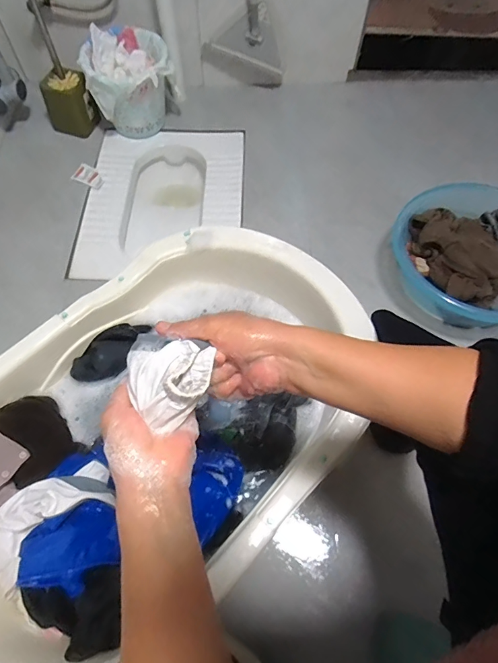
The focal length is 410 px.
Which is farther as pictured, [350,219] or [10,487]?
[350,219]

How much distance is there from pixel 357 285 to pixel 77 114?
930 millimetres

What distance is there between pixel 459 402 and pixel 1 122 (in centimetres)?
142.2

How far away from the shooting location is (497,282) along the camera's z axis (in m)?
0.96

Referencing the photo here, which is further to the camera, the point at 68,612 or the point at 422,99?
the point at 422,99

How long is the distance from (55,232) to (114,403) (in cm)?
88.1

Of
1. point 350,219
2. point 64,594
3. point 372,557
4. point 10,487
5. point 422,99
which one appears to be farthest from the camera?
point 422,99

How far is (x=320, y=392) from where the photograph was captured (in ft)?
1.19

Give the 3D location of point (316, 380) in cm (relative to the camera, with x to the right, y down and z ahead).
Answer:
(5.8, 4.3, 35.8)

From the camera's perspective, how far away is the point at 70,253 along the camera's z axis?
1.07 m

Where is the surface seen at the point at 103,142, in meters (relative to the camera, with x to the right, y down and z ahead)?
(-0.446, -0.580, 1.266)

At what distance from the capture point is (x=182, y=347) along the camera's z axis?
0.36 m

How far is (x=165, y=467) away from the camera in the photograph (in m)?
0.35

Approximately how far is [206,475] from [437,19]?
1.75m

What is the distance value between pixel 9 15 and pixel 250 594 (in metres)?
1.62

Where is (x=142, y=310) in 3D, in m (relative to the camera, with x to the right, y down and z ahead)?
(-0.214, -0.041, 0.825)

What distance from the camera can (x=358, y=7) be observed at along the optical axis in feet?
3.96

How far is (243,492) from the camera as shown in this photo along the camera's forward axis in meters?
0.68

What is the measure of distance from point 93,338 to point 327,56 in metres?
1.13

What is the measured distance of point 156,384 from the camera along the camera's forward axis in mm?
363

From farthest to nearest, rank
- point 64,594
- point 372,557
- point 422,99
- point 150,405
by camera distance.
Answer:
point 422,99 > point 372,557 > point 64,594 > point 150,405

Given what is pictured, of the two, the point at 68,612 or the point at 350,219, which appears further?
the point at 350,219

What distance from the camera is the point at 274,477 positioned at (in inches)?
27.83
